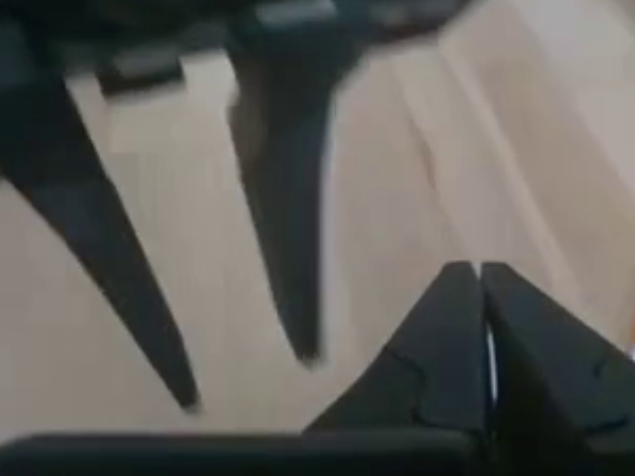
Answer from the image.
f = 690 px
**Question:** From the camera's point of view, is the spot at (109, 195) more than 30 cm away?
A. Yes
B. No
**Answer:** B

**Question:** Depth estimate for the spot at (363, 356), please.
A. 15.1 cm
B. 41.3 cm
C. 25.0 cm
**Answer:** C

**Question:** How far would I have to move to get from the spot at (37, 176) to the spot at (369, 309) in a straight line?
A. 69.8 cm
B. 32.1 cm
C. 14.8 cm
**Answer:** C

**Question:** At what distance from the camera does the spot at (37, 176) appear?
A. 45.2 cm
B. 14.2 cm
C. 80.9 cm
D. 25.3 cm
**Answer:** B

